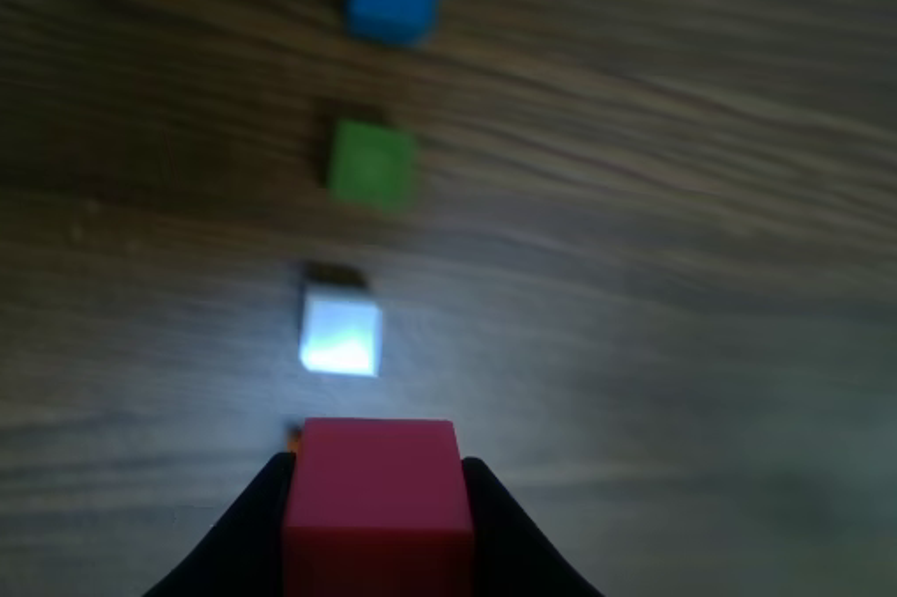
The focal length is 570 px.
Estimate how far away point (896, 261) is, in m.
0.259
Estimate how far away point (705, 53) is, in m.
0.231
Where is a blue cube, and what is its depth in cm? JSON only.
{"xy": [392, 4], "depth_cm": 18.8}
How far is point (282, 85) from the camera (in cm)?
21.1
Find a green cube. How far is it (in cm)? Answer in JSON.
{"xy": [376, 150], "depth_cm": 19.3}
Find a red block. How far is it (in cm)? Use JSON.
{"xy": [376, 534], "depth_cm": 7.6}
